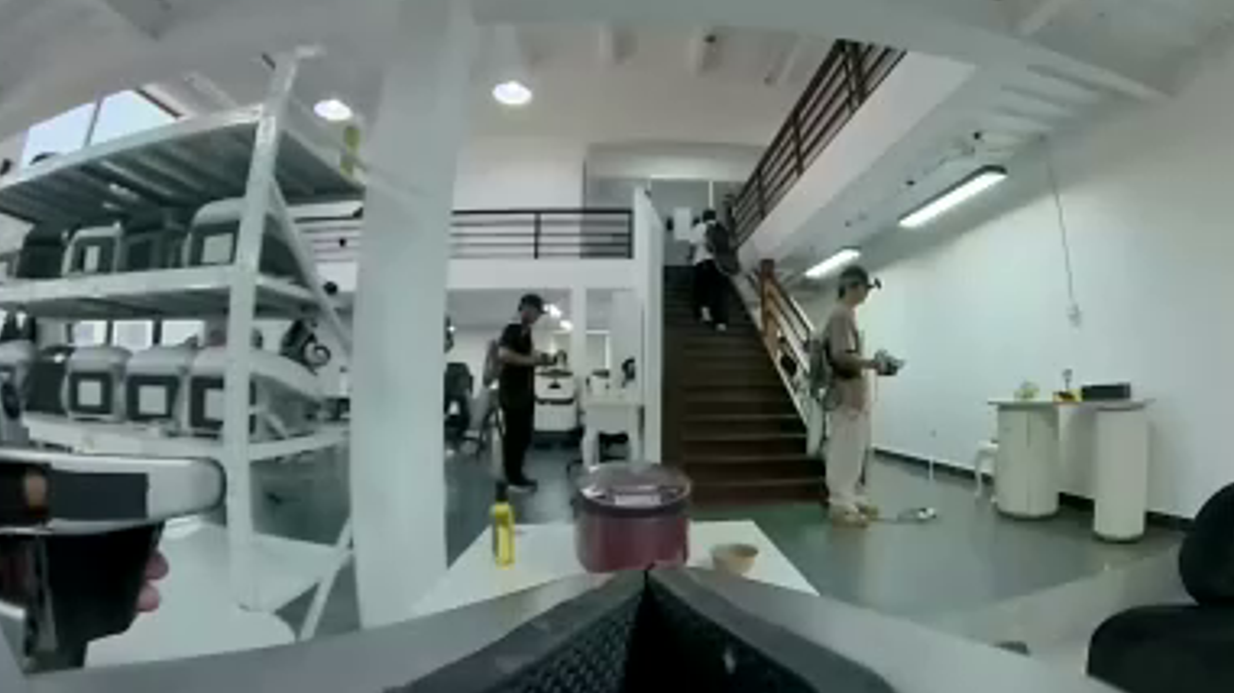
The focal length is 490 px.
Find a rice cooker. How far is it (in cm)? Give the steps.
Pixel: (633, 519)
Opposite edges: (574, 518), (688, 518)
Size in the image = 688 - 574 = 114 px
Real size ≈ 22.6 cm
Distance from the camera = focal length × real size / size in the image = 490 × 22.6 / 114 = 97.1 cm
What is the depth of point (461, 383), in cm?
590.6
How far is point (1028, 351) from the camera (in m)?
3.079
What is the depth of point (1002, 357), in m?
3.353
